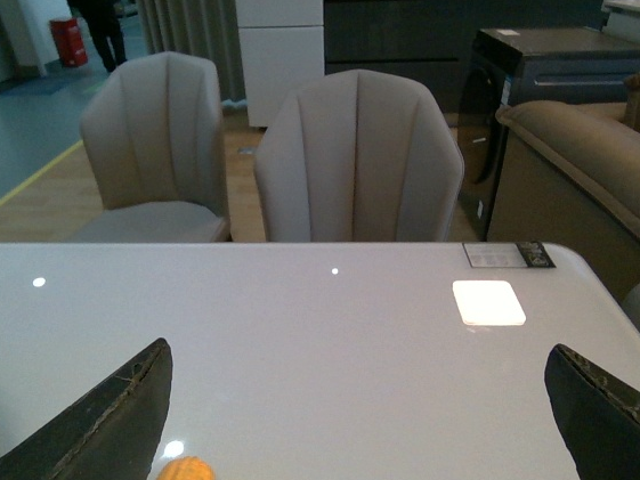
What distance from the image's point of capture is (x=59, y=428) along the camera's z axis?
0.231 ft

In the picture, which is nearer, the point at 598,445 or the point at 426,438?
the point at 598,445

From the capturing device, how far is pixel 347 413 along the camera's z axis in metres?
0.51

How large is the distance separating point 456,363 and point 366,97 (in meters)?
0.65

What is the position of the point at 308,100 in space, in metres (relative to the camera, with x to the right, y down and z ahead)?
(-0.025, -0.306, 1.010)

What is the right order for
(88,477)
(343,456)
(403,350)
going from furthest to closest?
(403,350), (343,456), (88,477)

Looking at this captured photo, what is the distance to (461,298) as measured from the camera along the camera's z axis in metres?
0.69

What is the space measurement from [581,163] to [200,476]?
132.5cm

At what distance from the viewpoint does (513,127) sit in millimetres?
1694

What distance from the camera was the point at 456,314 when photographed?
65.5 centimetres

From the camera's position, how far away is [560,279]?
2.363 feet

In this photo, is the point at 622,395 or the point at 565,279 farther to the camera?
the point at 565,279

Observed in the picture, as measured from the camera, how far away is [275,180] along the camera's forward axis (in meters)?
1.00

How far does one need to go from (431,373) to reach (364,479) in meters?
0.17

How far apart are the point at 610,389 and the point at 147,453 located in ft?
0.29

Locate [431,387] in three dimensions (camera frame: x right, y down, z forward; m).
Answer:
(0.135, 0.178, 0.542)

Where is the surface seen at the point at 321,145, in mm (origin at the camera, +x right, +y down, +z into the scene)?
(2, -211, 1023)

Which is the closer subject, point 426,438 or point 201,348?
point 426,438

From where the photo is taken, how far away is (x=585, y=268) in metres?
0.75

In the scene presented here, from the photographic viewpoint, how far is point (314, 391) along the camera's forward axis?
538 mm

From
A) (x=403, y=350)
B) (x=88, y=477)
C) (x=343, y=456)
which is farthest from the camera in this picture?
(x=403, y=350)

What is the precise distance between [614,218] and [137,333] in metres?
1.15

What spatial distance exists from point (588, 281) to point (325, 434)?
50.6cm
